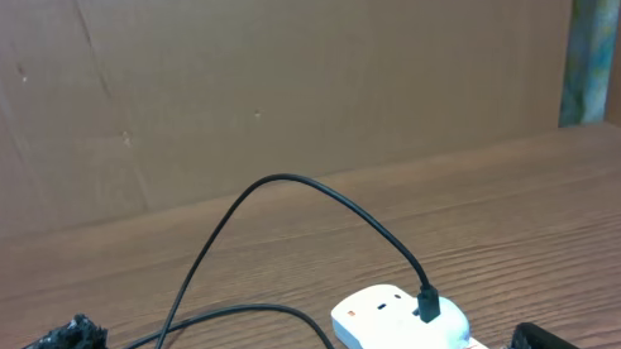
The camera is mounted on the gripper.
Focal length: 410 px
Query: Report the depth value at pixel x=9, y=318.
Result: 0.432 m
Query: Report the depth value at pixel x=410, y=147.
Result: 0.649 m
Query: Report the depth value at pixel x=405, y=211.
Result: 0.506 m
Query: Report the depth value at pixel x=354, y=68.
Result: 0.597 m
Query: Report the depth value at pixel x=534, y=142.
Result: 0.638 m
